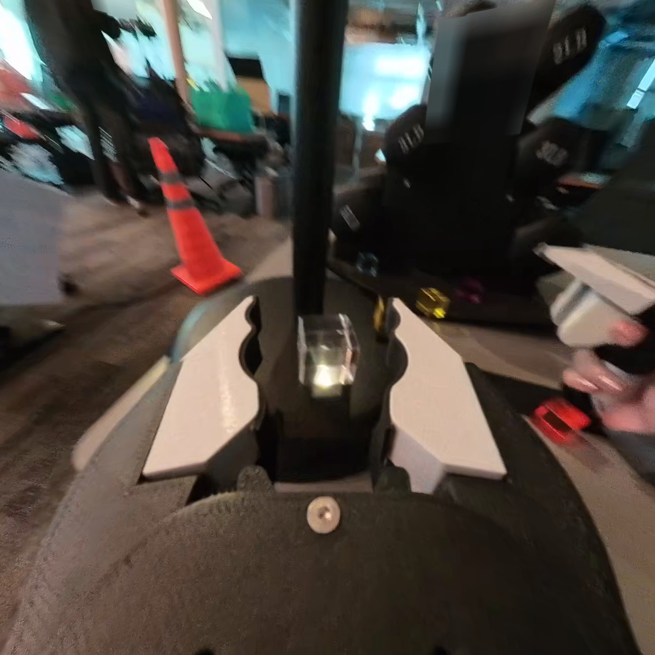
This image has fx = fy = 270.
Has the surface at <394, 130> got more than 100 mm of space between it and the camera? Answer in JSON.
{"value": true}
please estimate depth for the surface at <180, 422>
Use mm. Answer in JSON.
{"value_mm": 71}
How far from the surface at <180, 422> is the surface at <35, 146>? Use mm. Answer in JSON.
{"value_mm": 5024}
depth from camera for the surface at <149, 211>
Use mm. Answer in JSON.
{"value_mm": 2584}
From the camera's point of view, which is nearer: the surface at <265, 456> or the surface at <62, 626>? Answer in JSON.
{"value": "surface at <62, 626>"}
Compared to the surface at <248, 428>, how much farther from the lens is the surface at <35, 146>? Use mm. Answer in JSON.
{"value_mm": 3105}
What is the direct line distance between the surface at <149, 211> and the surface at <265, 456>? Use mm. Answer in JSON.
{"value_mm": 3141}
